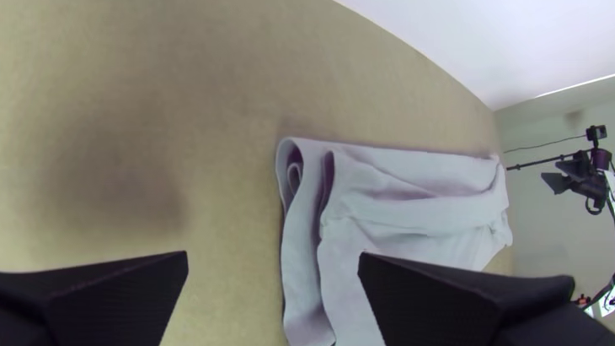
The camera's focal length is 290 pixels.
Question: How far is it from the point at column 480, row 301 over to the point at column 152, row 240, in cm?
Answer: 12.7 centimetres

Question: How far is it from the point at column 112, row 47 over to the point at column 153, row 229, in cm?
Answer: 9.6 centimetres

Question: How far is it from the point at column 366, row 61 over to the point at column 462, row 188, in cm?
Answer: 22.6 centimetres

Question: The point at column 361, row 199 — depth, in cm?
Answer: 20.1 centimetres

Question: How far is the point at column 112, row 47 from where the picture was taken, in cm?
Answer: 11.4 centimetres

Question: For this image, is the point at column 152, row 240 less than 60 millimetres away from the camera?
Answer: No

